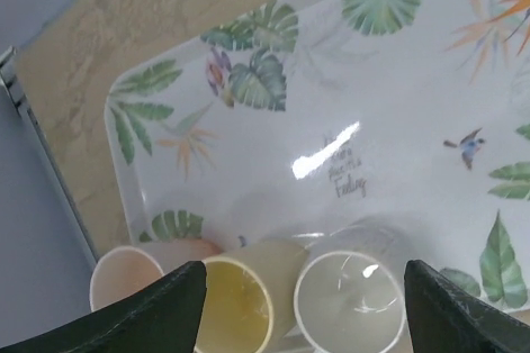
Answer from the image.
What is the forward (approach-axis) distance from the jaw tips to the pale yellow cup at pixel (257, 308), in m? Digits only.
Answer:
0.112
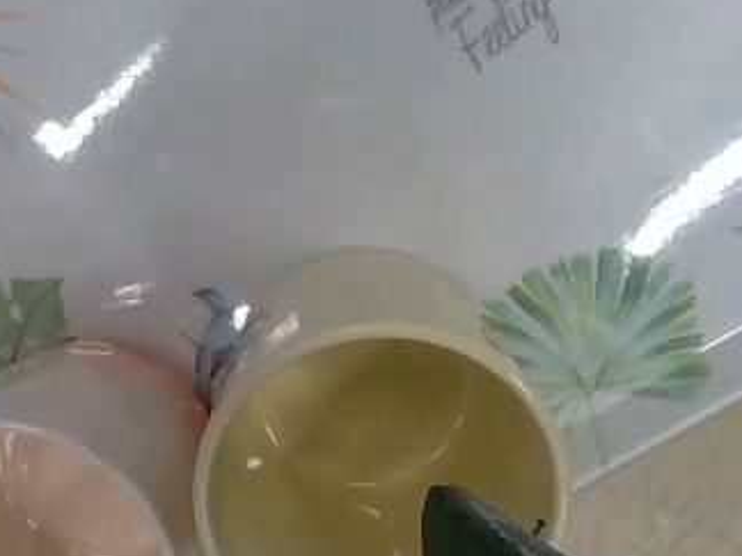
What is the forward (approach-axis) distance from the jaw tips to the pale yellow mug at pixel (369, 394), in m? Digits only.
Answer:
0.097
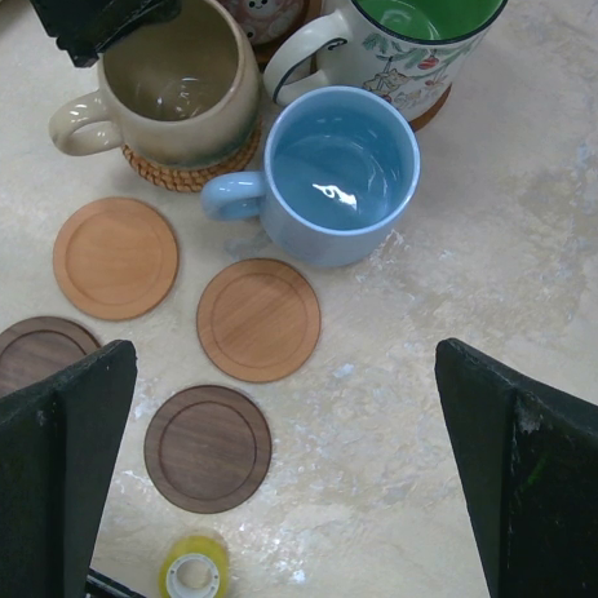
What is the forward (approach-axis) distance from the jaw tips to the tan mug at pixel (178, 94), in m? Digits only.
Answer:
0.269
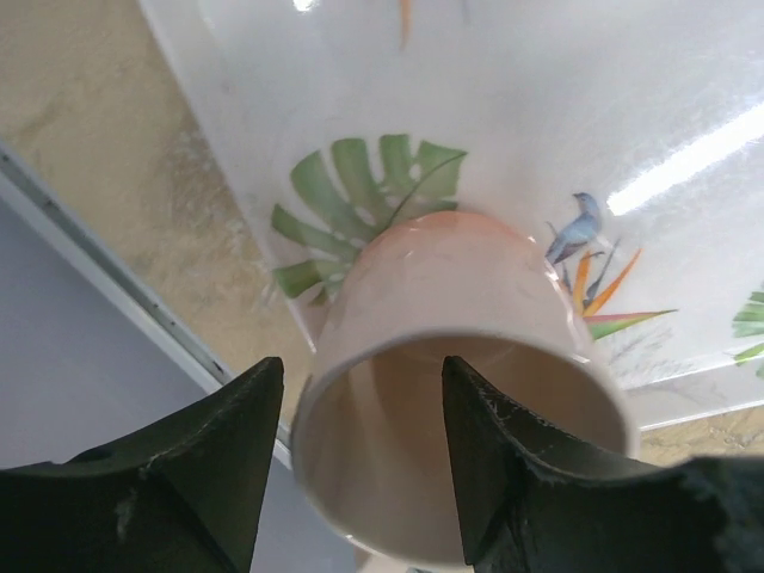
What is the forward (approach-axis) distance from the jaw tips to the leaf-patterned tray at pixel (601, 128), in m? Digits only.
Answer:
0.069
